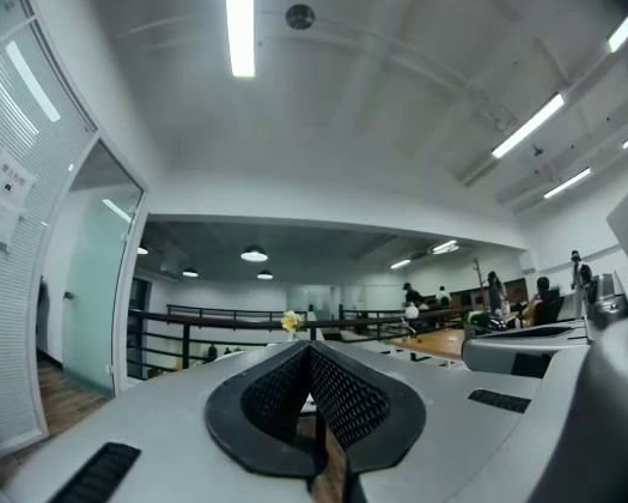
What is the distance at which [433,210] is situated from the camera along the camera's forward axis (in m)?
2.63

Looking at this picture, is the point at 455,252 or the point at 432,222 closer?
the point at 432,222

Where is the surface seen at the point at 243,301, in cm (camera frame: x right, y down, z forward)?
(-243.9, 173.3, 589.7)

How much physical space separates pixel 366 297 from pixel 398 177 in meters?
5.05

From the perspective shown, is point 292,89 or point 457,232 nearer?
point 292,89

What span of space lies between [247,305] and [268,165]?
504.7 centimetres

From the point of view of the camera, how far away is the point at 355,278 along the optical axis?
685.1 cm

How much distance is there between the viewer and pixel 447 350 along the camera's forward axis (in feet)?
3.62

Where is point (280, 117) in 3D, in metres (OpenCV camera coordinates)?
(-0.451, -1.875, 2.179)

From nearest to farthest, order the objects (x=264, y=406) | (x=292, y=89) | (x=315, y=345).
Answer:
(x=264, y=406)
(x=315, y=345)
(x=292, y=89)

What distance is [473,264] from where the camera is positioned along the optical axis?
4692 mm

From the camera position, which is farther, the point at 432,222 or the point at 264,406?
the point at 432,222

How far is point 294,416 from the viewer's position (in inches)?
3.29

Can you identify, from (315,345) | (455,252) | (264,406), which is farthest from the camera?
(455,252)

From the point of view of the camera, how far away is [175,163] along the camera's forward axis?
1.98m

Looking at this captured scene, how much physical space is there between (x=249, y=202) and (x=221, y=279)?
4.85m

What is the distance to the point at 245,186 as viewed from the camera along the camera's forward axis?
208.2cm

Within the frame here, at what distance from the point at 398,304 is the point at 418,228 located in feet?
17.73

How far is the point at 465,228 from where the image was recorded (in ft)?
8.91

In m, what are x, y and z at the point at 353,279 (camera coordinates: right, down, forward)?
(1.513, 1.074, 6.821)

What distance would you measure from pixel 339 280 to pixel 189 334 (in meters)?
5.63

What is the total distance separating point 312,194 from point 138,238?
2.13 metres

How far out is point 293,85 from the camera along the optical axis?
1.77m
